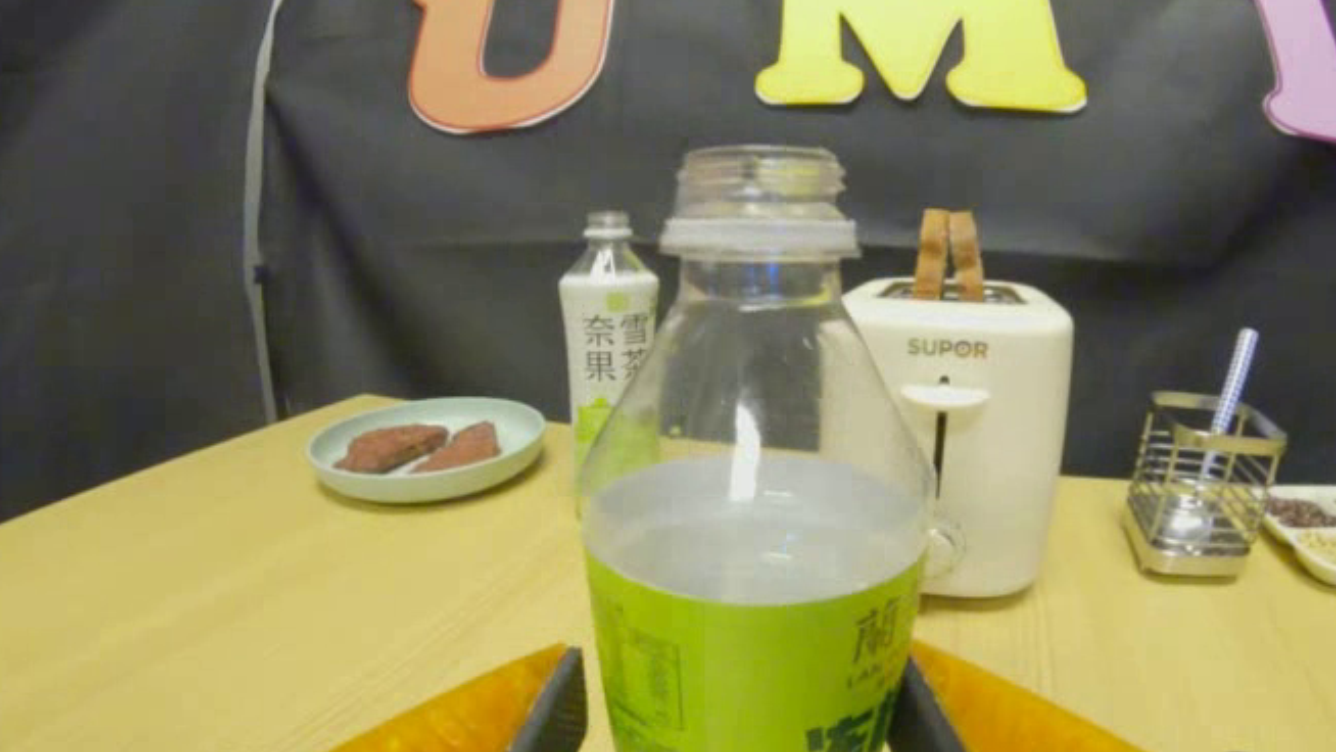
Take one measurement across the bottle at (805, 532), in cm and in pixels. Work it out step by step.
Real span: about 6.3 cm
Edge pixels: (583, 532), (930, 532)
Span in the image = 930 - 583 = 347 px
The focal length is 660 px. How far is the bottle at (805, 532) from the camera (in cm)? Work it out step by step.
Depth = focal length * real span / span in the image = 660 * 6.3 / 347 = 12.0 cm
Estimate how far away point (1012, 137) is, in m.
0.54
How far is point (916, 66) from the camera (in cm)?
55.1
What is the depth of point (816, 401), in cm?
11.5
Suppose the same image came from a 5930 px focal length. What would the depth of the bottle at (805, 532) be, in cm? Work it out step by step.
Depth = focal length * real span / span in the image = 5930 * 6.3 / 347 = 107.7 cm
